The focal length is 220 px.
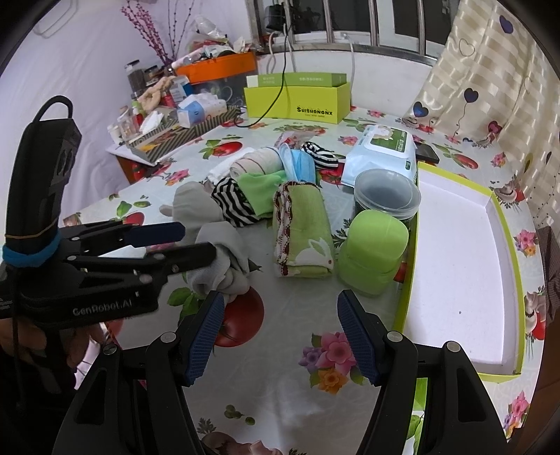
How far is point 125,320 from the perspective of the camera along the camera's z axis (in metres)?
0.183

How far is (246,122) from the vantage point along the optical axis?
0.528m

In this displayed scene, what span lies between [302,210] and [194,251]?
113 millimetres

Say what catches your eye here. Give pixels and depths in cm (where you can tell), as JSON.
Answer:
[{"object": "clear lidded jar", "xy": [386, 195]}, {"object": "orange bin", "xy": [217, 68], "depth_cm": 50.5}, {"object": "green towel roll", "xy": [302, 234], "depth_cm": 19.6}, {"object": "green plastic jar", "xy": [372, 252], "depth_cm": 14.3}]

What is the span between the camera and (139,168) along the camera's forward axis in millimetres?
862

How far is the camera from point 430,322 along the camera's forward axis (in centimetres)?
15.0

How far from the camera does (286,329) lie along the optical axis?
0.561 feet

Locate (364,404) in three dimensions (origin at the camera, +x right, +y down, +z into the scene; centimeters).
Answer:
(6.5, 12.7, 11.9)

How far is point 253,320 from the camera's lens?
0.179 m

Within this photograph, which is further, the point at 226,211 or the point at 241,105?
the point at 241,105

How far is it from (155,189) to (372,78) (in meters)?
0.635

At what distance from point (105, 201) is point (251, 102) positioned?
0.454m

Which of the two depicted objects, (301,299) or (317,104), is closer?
(301,299)

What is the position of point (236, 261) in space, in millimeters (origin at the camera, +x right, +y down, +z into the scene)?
(-38, 21, 187)

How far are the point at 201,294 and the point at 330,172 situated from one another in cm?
25.1

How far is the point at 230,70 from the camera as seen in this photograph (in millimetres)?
529

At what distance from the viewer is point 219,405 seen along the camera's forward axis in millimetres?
129
